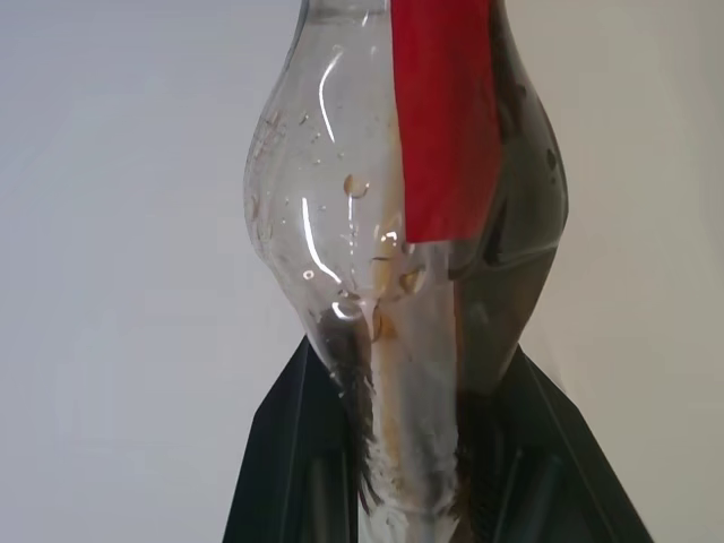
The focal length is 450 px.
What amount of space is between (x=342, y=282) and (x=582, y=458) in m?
0.042

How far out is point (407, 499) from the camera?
7.0 cm

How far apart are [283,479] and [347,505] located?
0.013 metres

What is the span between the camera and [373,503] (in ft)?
0.237

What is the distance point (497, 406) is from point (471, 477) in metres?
0.013

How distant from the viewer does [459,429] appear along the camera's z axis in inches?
2.62

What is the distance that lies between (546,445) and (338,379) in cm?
3.1

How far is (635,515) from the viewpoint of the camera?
58 millimetres

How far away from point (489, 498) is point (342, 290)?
0.040 meters

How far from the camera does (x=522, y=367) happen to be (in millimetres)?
73

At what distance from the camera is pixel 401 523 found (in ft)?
0.237

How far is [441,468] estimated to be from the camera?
6.8 cm

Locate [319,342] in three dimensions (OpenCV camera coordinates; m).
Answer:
(-0.006, 0.010, 0.067)

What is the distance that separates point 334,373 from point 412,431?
0.014m

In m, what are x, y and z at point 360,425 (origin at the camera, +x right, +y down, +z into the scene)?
(0.000, 0.023, 0.069)

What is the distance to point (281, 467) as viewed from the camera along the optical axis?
60 mm

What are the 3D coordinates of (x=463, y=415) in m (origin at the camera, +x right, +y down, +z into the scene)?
(0.015, 0.021, 0.066)

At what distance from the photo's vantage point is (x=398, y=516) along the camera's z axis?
7.2 centimetres
